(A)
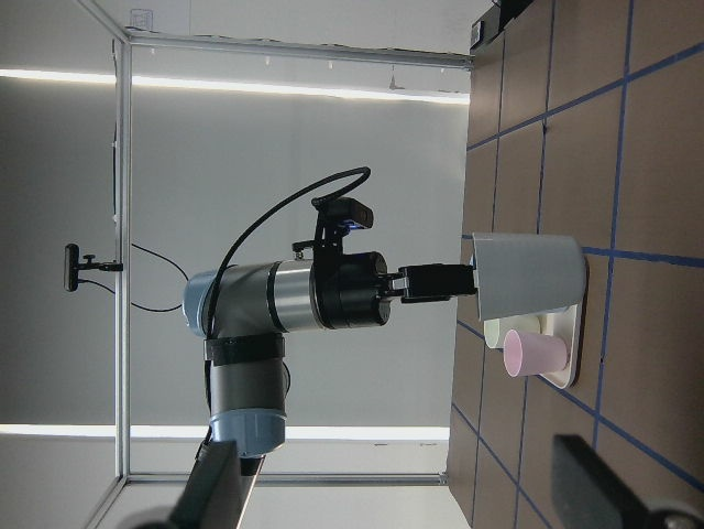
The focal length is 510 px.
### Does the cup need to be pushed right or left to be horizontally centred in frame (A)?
left

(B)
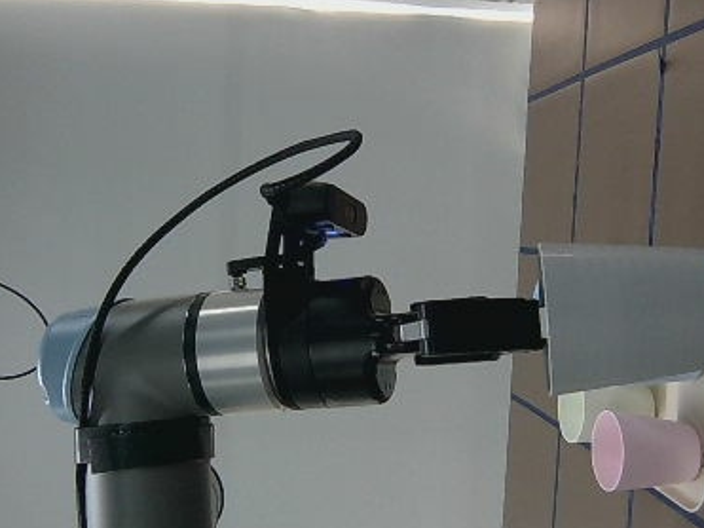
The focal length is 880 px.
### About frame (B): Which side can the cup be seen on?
right

